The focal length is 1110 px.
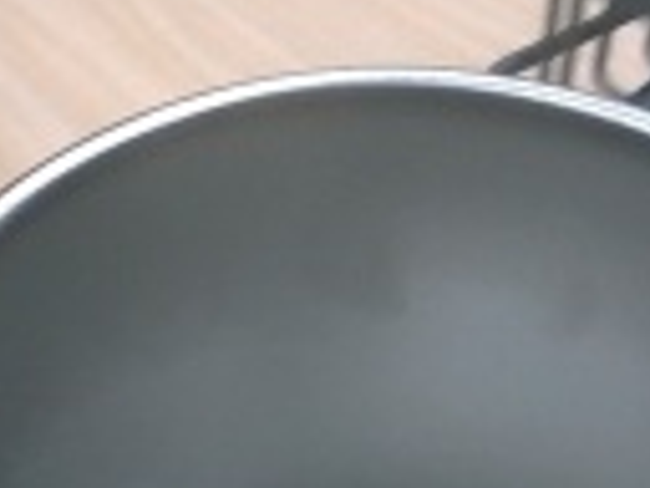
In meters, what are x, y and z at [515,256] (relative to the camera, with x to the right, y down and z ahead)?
(0.016, 0.001, 0.094)

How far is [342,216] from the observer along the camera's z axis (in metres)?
0.09

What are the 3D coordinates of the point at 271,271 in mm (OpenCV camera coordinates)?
(-5, 2, 94)

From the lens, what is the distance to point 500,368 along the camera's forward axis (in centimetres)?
9.7

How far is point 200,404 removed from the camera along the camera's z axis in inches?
3.72

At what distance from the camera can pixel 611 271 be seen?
9.2 centimetres

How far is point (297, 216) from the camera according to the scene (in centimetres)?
9.3

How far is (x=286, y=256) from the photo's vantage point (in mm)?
93

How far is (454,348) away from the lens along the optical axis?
0.320 feet

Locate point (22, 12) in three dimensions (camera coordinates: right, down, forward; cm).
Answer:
(-10.7, -8.2, 38.6)

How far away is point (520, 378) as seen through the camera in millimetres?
97

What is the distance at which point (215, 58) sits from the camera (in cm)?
36.5
